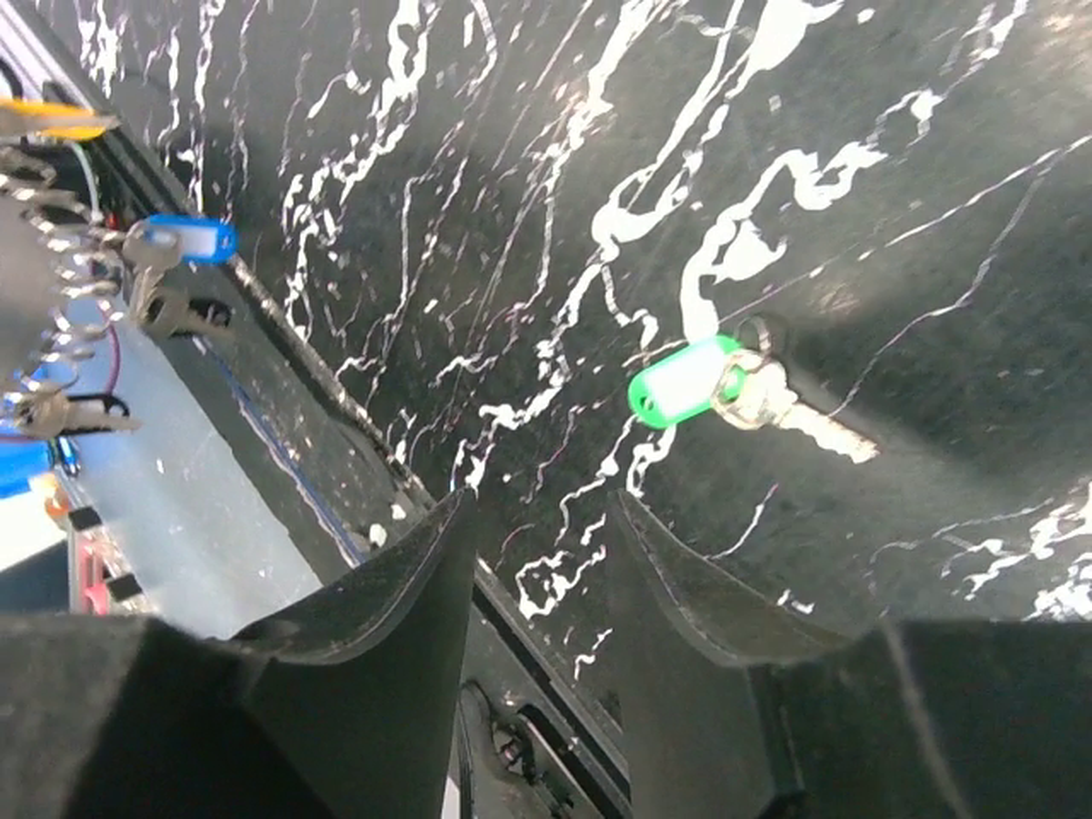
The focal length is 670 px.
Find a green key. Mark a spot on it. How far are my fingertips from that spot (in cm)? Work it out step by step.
Where the fingertips would meet: pixel (540, 505), depth ≈ 14.9 cm
Green key: pixel (673, 391), depth ≈ 23.4 cm
Ahead = object depth − fingertip depth = 23.4 − 14.9 = 8.5 cm
Right of the fingertips ≈ 4.6 cm
Down from the fingertips ≈ -2.8 cm
Total distance = √(ahead² + right² + down²) = √(8.5² + 4.6² + (-2.8)²) = 10.1 cm
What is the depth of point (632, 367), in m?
0.25
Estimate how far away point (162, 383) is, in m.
0.55
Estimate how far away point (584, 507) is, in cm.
28.2
